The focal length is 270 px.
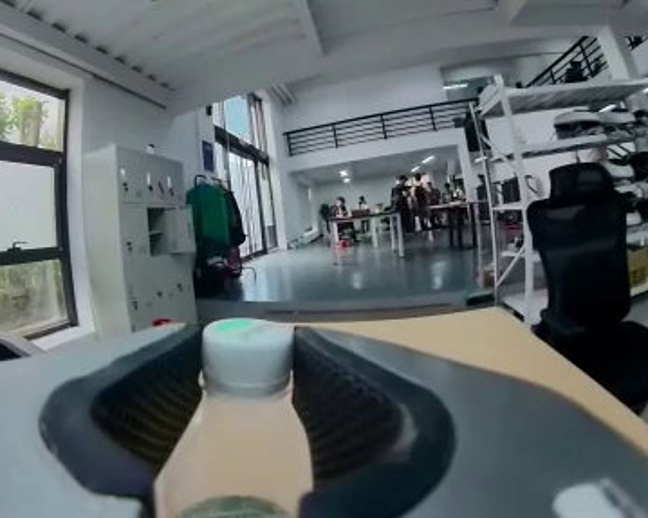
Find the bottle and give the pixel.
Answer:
[235, 500]

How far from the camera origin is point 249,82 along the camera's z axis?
2.328 m

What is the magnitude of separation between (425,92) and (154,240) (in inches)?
211.79

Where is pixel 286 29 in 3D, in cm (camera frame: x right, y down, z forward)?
(-22.6, -198.9, 185.4)

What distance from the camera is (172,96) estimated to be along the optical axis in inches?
96.51

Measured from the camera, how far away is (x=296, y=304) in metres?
2.725

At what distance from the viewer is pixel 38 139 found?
1277mm

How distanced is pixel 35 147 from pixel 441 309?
378.7cm

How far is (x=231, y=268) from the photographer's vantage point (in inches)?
144.26

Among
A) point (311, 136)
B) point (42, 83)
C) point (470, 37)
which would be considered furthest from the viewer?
point (311, 136)

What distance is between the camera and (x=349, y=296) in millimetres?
2835

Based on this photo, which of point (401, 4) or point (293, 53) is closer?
point (401, 4)

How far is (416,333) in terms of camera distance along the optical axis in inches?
36.71

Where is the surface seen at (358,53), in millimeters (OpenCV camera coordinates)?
(423, -1865, 2133)

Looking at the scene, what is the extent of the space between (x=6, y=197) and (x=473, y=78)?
28.250ft

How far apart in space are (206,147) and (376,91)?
3.546 meters

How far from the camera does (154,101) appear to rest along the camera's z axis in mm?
2275

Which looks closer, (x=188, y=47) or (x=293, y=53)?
(x=188, y=47)
